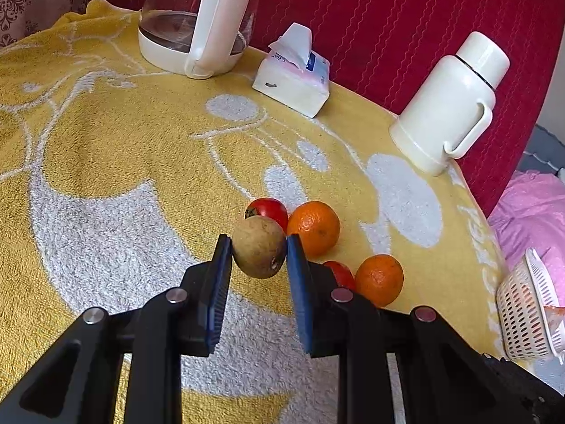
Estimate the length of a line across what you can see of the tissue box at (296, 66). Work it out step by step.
Physical span ≈ 8.6 cm
Edges: (269, 52), (329, 84)
Apparent span = √((329 - 269)² + (84 - 52)²) = 68 px
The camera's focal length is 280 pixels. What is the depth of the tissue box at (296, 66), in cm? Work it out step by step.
Distance from the camera = focal length × physical span / apparent span = 280 × 8.6 / 68 = 35.4 cm
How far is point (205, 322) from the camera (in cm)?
6.9
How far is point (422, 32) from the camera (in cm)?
67.1
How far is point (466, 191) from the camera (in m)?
0.42
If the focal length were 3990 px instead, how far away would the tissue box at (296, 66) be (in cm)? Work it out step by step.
Distance from the camera = focal length × physical span / apparent span = 3990 × 8.6 / 68 = 504.6 cm
